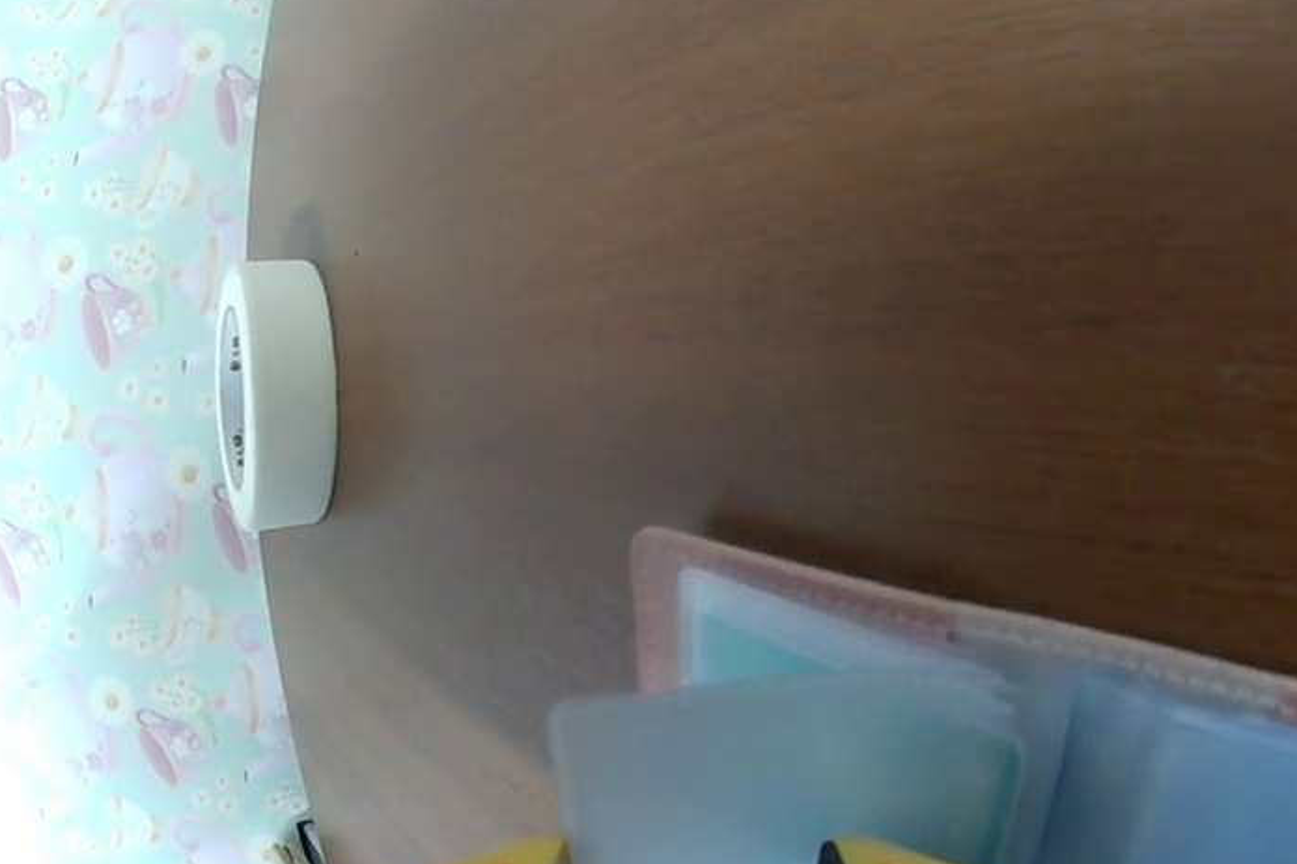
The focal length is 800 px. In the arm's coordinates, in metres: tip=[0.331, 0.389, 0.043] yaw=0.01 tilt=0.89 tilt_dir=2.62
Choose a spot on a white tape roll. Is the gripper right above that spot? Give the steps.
White tape roll: at (278, 372)
Going straight down, the gripper lands at: (745, 846)
Offset right in the picture ≈ -0.238 m
Offset up in the picture ≈ 0.069 m
Picture right, in the arm's axes = (cos(yaw), sin(yaw)) = (cos(0.01), sin(0.01)) = (1.000, 0.010)
Picture up, in the arm's axes = (-sin(yaw), cos(yaw)) = (-0.010, 1.000)
Move = offset right × picture right + offset up × picture up = -0.238 × (1.000, 0.010) + 0.069 × (-0.010, 1.000) = (-0.239, 0.067) m
Goal = tip + move = (0.331, 0.389) + (-0.239, 0.067) = (0.092, 0.456) m
Length of the move = √((-0.239)² + 0.067²) = 0.248 m
Lined up (within 0.02 m)? 0.248 ≥ 0.02, so no
